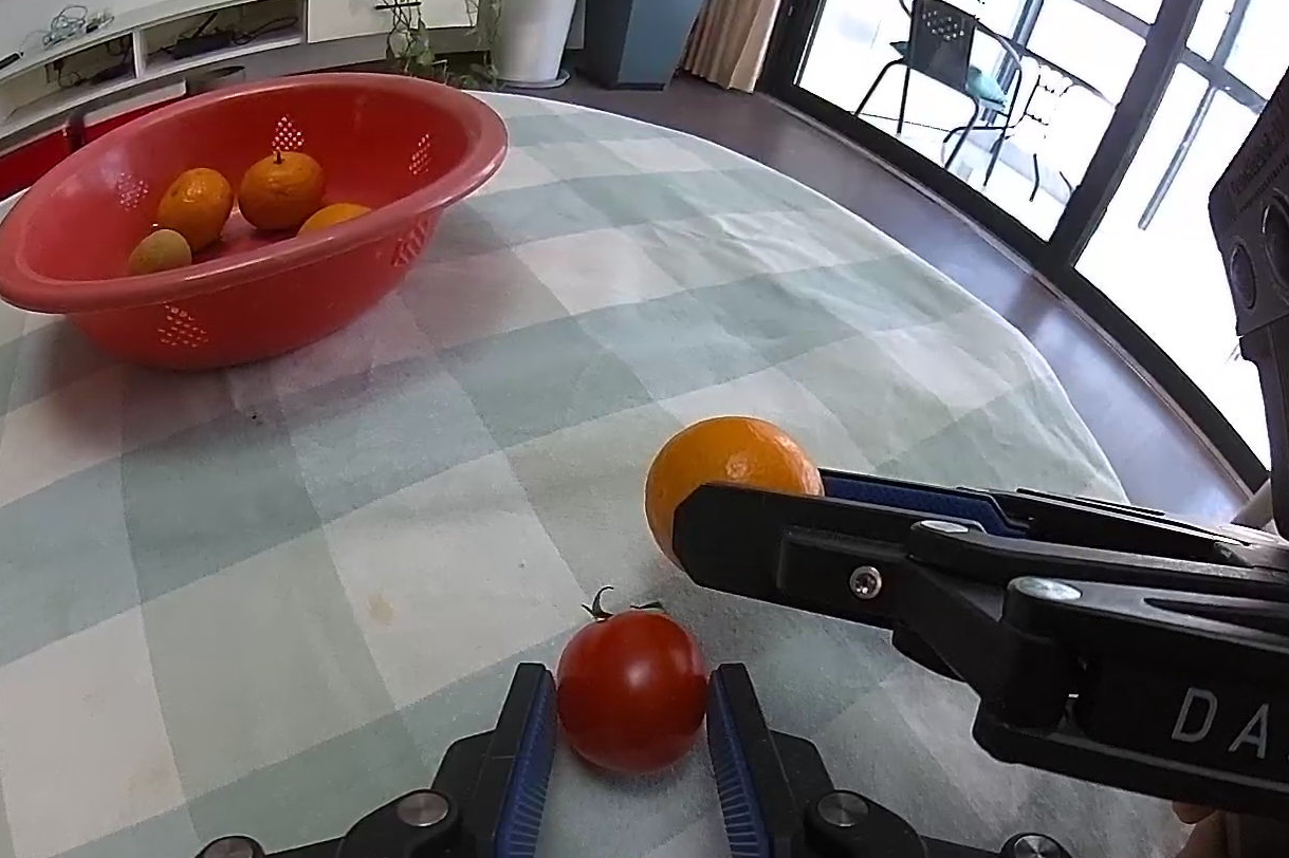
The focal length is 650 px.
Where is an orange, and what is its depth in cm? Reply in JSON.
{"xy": [743, 450], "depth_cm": 12.9}
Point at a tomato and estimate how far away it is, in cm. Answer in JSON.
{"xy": [632, 674], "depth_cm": 11.7}
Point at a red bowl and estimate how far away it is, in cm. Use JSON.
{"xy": [403, 145], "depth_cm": 23.7}
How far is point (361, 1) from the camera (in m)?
1.260
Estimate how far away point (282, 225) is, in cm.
23.2
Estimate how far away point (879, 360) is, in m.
0.243
